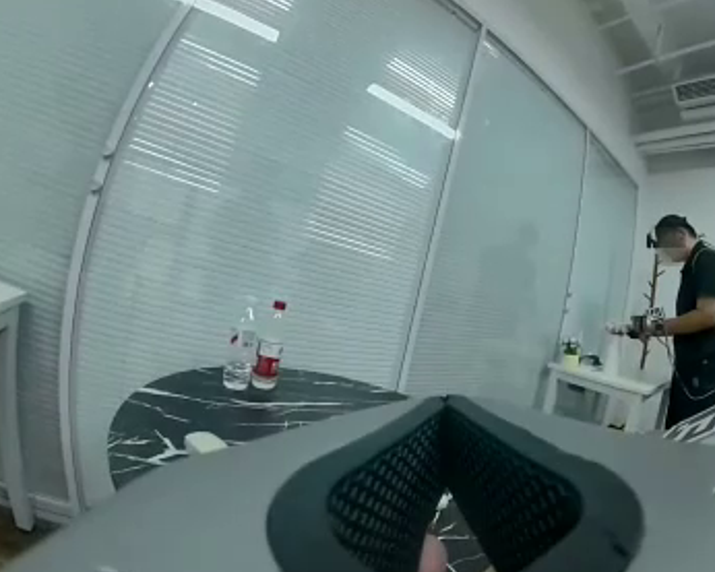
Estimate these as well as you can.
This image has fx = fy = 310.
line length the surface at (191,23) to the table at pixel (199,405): 1.04m.
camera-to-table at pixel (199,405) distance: 0.65m.
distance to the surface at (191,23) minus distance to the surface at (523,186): -0.57m.
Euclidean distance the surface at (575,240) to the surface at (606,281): 0.58m.
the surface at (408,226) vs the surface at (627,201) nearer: The surface at (408,226).
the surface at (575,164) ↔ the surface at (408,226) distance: 1.28m.
